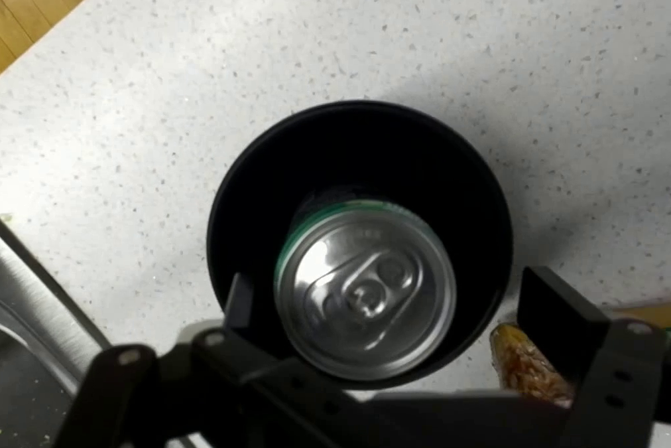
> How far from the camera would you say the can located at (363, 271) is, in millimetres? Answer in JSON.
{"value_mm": 155}
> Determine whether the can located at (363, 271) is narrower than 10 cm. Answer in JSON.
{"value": true}
